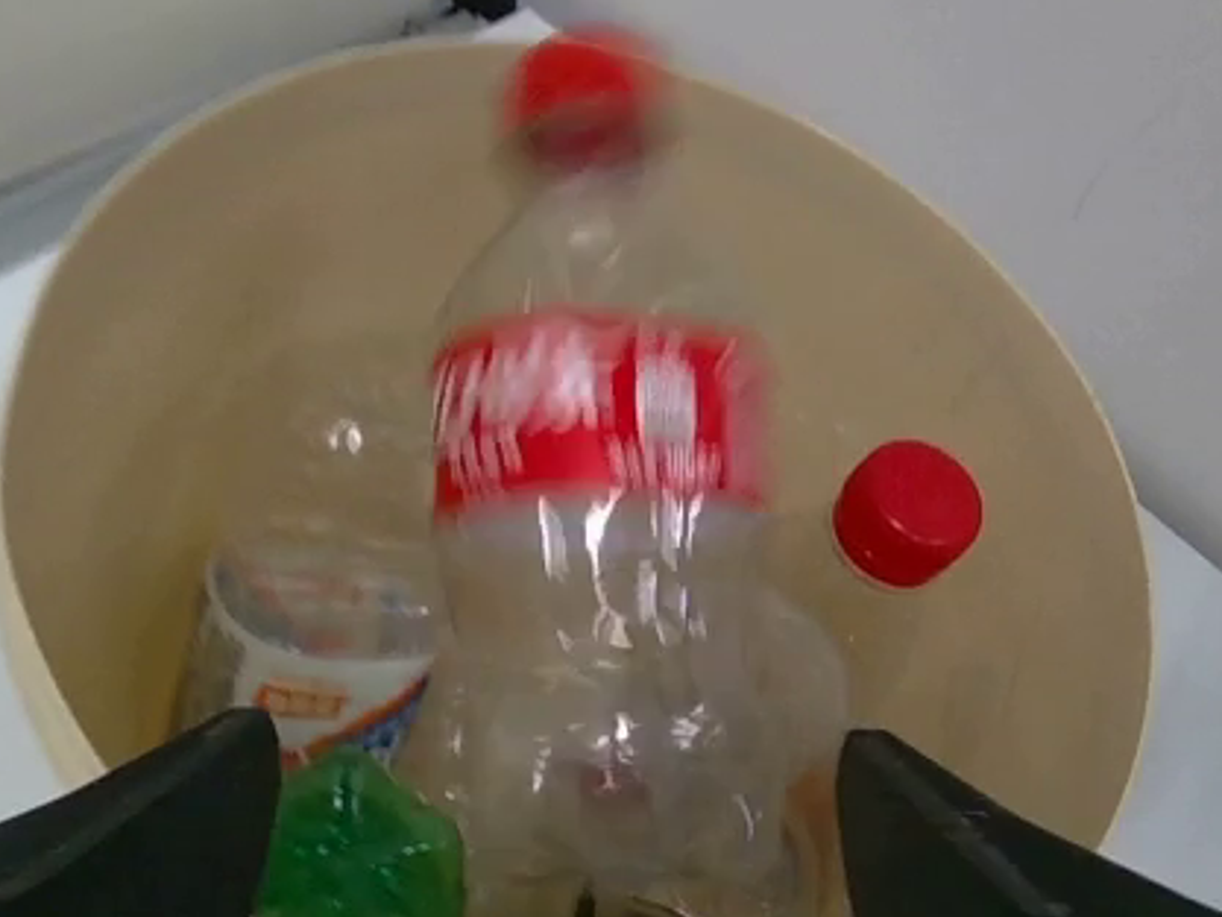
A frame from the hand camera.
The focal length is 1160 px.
Q1. Is the bin seen at <48, 461> positioned on the right or on the left of the red-capped bottle seen at <909, 514>, as seen in the image? Answer in JSON.
A1. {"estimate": "left"}

Q2. To reach the bin seen at <48, 461>, which way would the pale label need to slide across the image, right or left? Answer in JSON.
A2. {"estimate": "left"}

Q3. Does the red-capped bottle seen at <909, 514> have a width below 0.8 inches? Answer in JSON.
A3. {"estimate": false}

Q4. Moving the bin seen at <48, 461> toward the green bottle seen at <358, 880>: is that a move to the left or to the right in this view? Answer in JSON.
A4. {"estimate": "right"}

Q5. In the picture, does the path from the green bottle seen at <358, 880> to the red-capped bottle seen at <909, 514> go down or up? Answer in JSON.
A5. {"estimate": "up"}

Q6. Toward the pale label, does the red-capped bottle seen at <909, 514> need to move up or down in the image? Answer in JSON.
A6. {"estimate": "down"}

Q7. The green bottle seen at <358, 880> won't move. To reach it, does the bin seen at <48, 461> go up or down in the image? Answer in JSON.
A7. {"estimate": "down"}

